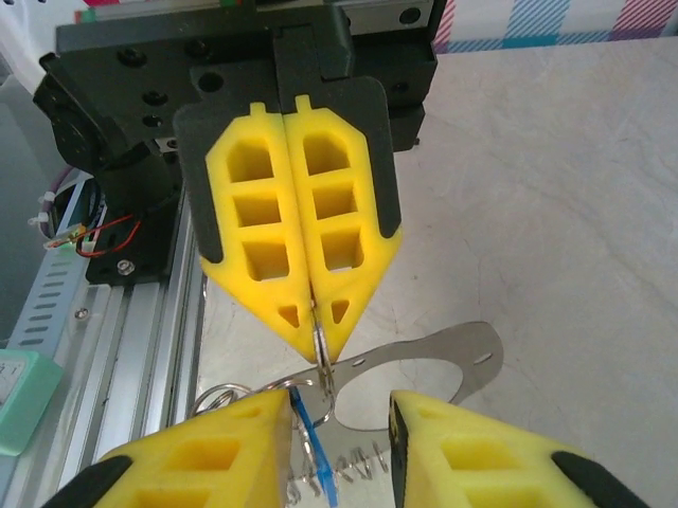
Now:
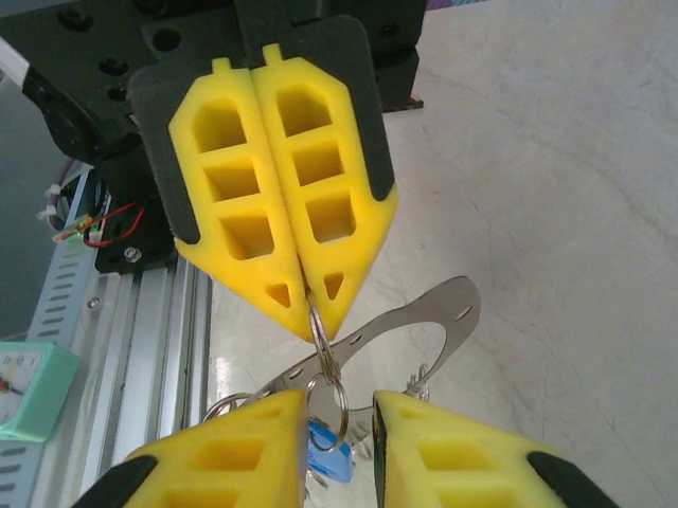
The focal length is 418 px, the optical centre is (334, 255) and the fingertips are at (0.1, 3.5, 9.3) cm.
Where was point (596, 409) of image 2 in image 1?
[577, 444]
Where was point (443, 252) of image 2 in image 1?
[434, 284]
